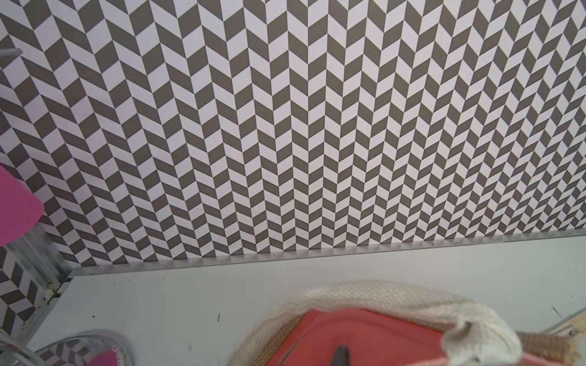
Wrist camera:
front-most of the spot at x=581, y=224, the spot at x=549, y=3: spot at x=549, y=3
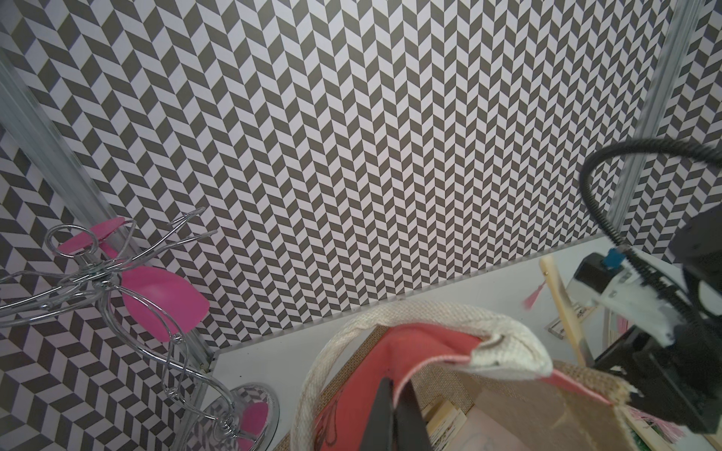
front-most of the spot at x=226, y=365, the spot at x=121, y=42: spot at x=121, y=42
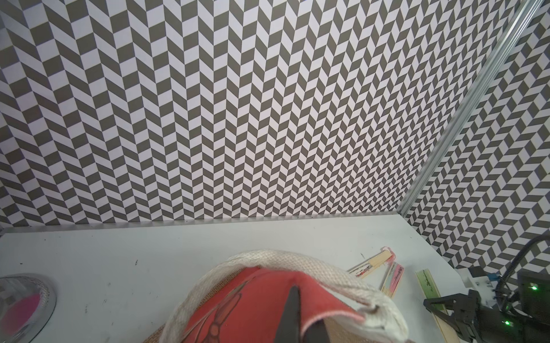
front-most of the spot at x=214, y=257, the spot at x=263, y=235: spot at x=214, y=257
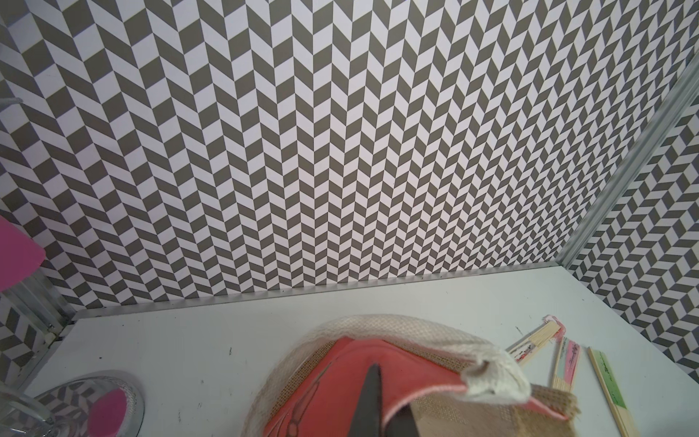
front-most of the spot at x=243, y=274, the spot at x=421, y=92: spot at x=421, y=92
